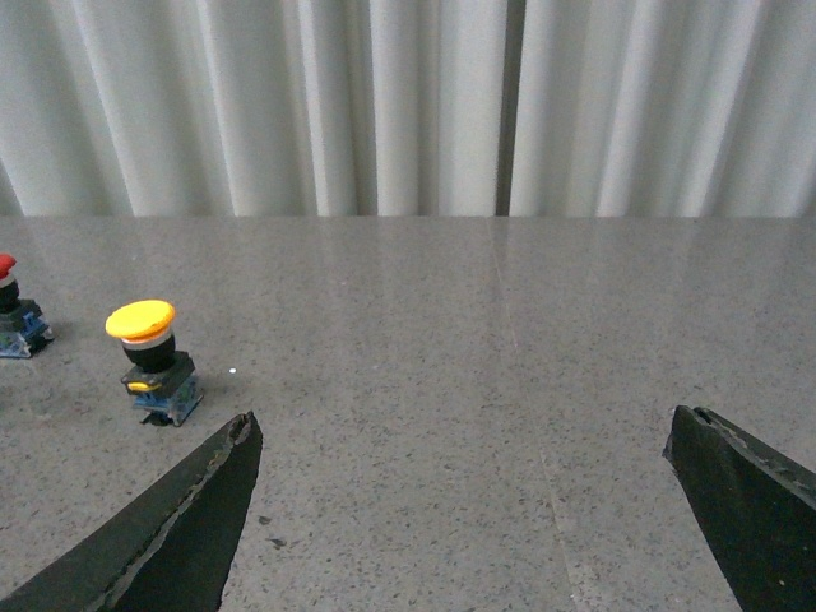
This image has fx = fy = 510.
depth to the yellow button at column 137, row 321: 30.1 centimetres
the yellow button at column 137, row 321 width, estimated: 3.8 centimetres
